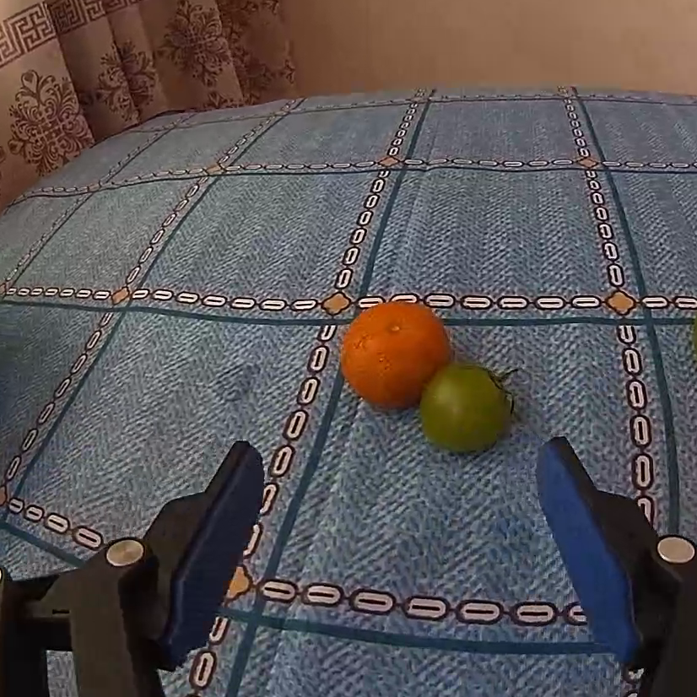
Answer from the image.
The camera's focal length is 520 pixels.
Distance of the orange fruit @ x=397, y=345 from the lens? approx. 17.5 cm
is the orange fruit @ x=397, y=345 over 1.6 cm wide yep
